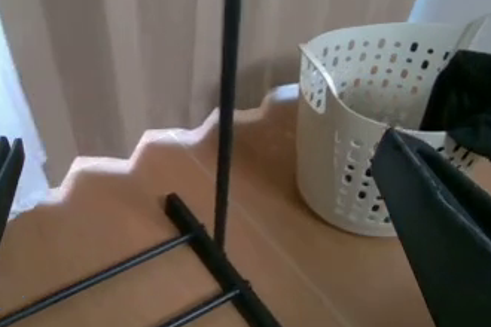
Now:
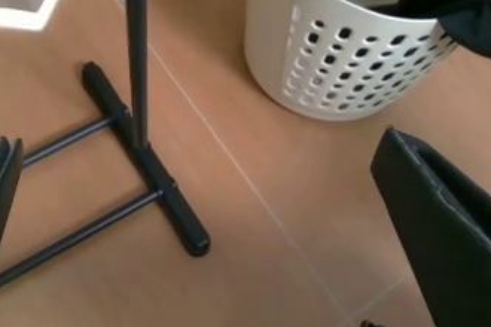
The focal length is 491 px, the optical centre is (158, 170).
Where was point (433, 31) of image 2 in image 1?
[446, 143]
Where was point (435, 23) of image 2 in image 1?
[445, 135]
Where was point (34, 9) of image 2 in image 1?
[127, 157]
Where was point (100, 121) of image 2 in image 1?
[181, 237]
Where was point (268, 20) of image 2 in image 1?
[316, 148]
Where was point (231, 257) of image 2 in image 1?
out of view
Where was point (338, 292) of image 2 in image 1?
out of view
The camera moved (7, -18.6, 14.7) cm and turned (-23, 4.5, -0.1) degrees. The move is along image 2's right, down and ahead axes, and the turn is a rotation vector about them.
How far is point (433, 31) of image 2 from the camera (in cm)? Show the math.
Same point in image 1: (446, 143)
Lens distortion: small
With the camera's turn undone = (446, 143) rotated by (23, -4.5, 0.1) degrees = (424, -64)
Disparity in y = -64 - 31 = -95 px
Pixels from centre = -64 - 170 = -234 px
Depth = (focal length * move down - pixels from centre * move ahead) / disparity = (491 * (-18.6) - (-234) * 14.7) / (-95) = (-9132.6 - (-3439.8)) / (-95) = -5692.8 / (-95) = 59.9 cm
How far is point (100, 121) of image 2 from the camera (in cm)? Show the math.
Same point in image 1: (181, 237)
Lens distortion: small
With the camera's turn undone = (181, 237) rotated by (23, -4.5, 0.1) degrees = (142, 36)
Disparity in y = 36 - 121 = -85 px
Pixels from centre = 36 - 170 = -134 px
Depth = (focal length * move down - pixels from centre * move ahead) / disparity = (491 * (-18.6) - (-134) * 14.7) / (-85) = (-9132.6 - (-1969.8)) / (-85) = -7162.8 / (-85) = 84.3 cm
